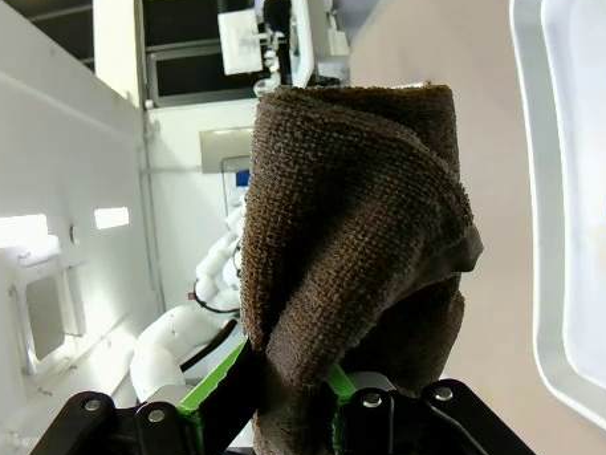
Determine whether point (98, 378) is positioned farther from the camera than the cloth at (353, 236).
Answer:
yes
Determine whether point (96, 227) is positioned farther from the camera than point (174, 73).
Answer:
no
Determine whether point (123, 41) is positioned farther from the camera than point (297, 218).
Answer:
yes
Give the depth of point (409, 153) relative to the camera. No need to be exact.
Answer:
I'd estimate 0.1 meters.
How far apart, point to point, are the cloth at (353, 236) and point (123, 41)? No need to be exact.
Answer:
About 5.7 meters.
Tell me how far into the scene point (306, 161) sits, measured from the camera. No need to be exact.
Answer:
About 0.1 meters from the camera.
